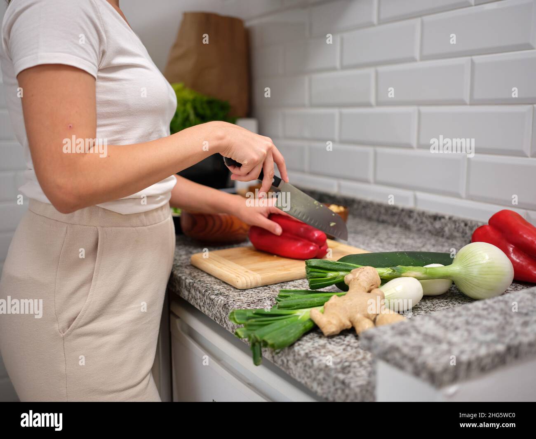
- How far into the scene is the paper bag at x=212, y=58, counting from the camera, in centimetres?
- About 198 centimetres.
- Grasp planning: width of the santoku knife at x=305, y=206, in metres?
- About 0.04 metres.
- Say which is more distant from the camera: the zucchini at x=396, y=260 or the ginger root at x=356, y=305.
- The zucchini.
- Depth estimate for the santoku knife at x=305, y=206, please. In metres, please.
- About 1.33 metres.
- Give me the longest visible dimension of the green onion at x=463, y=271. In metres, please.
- About 0.31 metres.
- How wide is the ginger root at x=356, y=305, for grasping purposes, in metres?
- About 0.08 metres.
